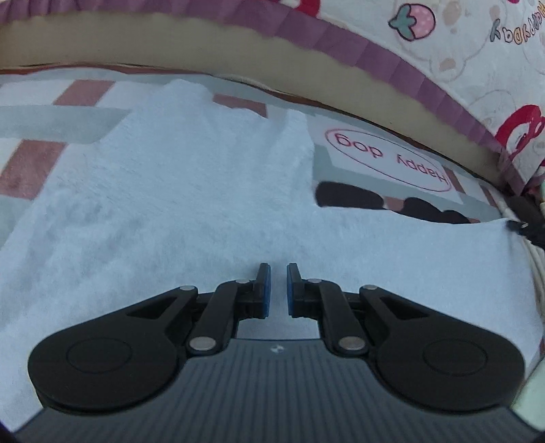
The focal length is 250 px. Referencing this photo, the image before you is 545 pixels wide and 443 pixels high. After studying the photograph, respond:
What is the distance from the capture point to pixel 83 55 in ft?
0.798

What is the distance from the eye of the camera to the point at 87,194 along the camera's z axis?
0.485 ft

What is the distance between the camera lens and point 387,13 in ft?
0.798

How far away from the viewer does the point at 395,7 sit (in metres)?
0.235

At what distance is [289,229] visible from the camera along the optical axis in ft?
0.622

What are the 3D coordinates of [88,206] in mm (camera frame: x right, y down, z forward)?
(-131, -2, 143)

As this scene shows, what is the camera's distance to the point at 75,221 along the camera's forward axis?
5.24 inches

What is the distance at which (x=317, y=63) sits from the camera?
313 millimetres

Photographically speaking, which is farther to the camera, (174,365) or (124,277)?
(124,277)

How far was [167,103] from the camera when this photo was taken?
0.242 meters

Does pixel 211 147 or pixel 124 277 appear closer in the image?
pixel 124 277

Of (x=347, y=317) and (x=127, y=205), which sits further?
(x=127, y=205)

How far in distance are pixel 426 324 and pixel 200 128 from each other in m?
0.239

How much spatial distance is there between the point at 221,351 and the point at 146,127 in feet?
0.724

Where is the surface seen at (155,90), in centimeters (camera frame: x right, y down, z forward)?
(-14.6, -14.3, 25.7)

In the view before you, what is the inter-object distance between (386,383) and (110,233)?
6.46 inches

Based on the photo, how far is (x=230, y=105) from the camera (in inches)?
10.96

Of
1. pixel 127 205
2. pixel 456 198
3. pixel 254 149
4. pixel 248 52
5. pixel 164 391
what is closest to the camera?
pixel 164 391

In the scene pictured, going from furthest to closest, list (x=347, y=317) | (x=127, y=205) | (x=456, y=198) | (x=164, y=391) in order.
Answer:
(x=456, y=198) → (x=127, y=205) → (x=347, y=317) → (x=164, y=391)

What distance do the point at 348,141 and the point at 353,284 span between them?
0.695ft

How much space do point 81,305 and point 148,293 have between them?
1.70 inches

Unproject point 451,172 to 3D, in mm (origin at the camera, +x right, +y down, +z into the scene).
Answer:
(357, -77, 435)
